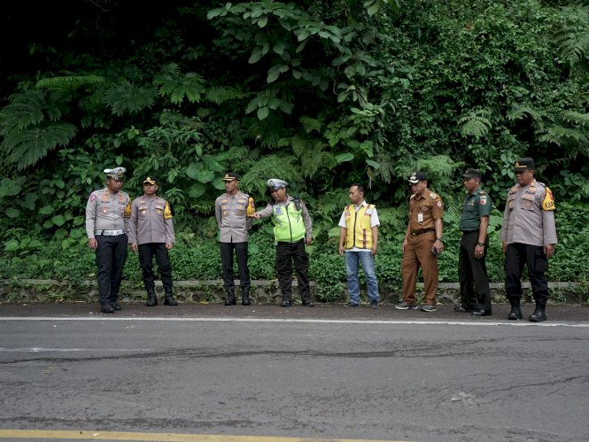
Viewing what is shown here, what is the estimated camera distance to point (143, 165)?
564 inches

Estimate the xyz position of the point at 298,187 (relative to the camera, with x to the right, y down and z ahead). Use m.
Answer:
(0.07, -0.67, 14.16)

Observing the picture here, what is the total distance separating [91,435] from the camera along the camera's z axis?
484 cm

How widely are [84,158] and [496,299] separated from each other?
861cm

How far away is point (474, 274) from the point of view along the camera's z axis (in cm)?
1024

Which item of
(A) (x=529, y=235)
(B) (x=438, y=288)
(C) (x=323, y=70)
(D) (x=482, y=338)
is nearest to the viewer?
(D) (x=482, y=338)

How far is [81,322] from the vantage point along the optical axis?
941 centimetres

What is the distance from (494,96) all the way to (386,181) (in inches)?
115

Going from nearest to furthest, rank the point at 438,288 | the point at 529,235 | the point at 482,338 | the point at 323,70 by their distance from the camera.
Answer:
the point at 482,338
the point at 529,235
the point at 438,288
the point at 323,70

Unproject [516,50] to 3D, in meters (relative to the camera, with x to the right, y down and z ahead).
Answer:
(4.59, -3.53, 14.67)

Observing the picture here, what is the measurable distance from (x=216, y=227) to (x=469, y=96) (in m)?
5.79

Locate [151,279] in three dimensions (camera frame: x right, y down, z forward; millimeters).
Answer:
(-2304, 939, 11517)

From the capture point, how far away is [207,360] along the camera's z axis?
687 cm

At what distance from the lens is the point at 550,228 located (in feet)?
30.9

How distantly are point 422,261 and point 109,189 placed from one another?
4938 millimetres

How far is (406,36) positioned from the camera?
1541 cm

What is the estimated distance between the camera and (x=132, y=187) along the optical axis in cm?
1446

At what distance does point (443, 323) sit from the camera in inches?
357

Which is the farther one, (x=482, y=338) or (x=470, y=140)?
(x=470, y=140)

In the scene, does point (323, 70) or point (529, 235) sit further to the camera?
point (323, 70)

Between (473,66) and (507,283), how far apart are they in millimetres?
6448

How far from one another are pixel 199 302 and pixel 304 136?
447cm
